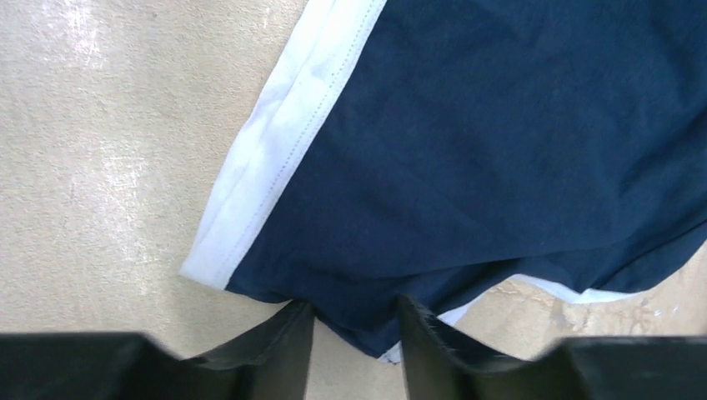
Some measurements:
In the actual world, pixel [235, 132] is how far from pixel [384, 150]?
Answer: 2.2 in
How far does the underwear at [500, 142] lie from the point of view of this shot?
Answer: 5.9 in
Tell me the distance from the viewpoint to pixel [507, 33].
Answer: 5.6 in
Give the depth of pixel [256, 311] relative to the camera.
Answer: 5.8 in
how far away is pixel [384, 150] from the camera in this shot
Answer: 5.5 in
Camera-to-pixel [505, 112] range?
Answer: 5.8 in
